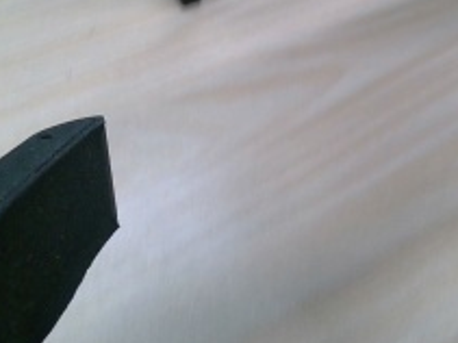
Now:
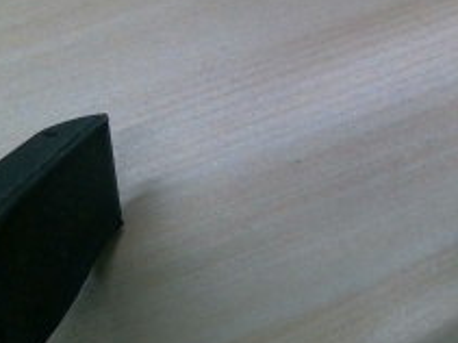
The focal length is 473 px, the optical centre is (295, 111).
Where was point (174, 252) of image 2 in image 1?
out of view
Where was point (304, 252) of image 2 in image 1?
out of view
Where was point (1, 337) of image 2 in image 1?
on the gripper
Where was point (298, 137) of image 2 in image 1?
out of view
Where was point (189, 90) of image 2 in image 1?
out of view
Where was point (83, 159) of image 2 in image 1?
on the gripper
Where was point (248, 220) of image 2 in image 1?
out of view
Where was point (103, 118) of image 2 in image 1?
on the gripper
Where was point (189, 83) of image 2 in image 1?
out of view
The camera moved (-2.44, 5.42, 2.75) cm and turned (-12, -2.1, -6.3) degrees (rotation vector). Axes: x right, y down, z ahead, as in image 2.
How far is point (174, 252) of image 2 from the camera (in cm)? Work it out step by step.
Same point in image 1: out of view, so can't triangulate
Depth ≈ 9.7 cm
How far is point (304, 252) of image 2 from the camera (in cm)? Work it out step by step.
Same point in image 1: out of view, so can't triangulate
Depth ≈ 9.7 cm
